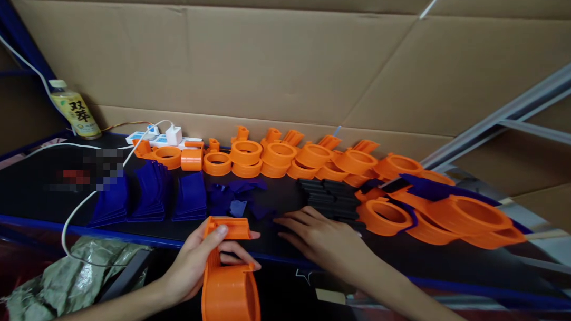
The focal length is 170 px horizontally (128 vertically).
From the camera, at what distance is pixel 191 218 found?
26.5cm

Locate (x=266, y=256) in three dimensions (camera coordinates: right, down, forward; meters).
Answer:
(-0.039, 0.269, 0.366)

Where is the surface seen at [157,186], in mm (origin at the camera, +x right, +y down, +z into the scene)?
(-220, 64, 246)

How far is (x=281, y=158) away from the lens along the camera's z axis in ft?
1.446

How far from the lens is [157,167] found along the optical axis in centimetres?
27.0

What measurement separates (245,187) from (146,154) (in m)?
0.304

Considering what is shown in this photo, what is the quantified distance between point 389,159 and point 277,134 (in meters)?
0.285

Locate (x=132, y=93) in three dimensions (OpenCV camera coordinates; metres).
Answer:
(-0.379, -0.233, 0.332)

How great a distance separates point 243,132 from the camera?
1.470 ft

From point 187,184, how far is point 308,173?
312 millimetres

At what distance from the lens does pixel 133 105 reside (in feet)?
1.155

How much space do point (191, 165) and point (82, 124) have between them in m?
0.370

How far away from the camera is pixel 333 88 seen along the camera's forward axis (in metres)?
0.468

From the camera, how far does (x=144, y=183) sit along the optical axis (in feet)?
0.868

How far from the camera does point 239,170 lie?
43.0 cm

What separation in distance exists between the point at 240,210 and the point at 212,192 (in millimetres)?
84

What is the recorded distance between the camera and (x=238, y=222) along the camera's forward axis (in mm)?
241
